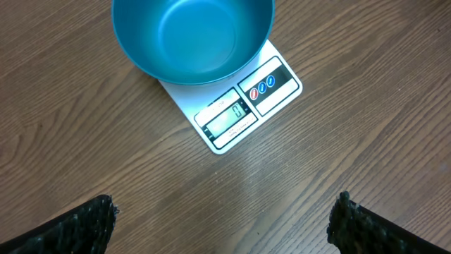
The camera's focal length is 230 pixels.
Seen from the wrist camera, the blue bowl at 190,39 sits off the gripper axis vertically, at 4.4 centimetres up.
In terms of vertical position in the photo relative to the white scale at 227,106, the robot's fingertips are further down.
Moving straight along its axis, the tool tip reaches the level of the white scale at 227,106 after 21.4 centimetres.
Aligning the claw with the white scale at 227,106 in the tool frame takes 0.2 centimetres right and 3.6 centimetres down.
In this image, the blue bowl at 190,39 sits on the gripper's left.
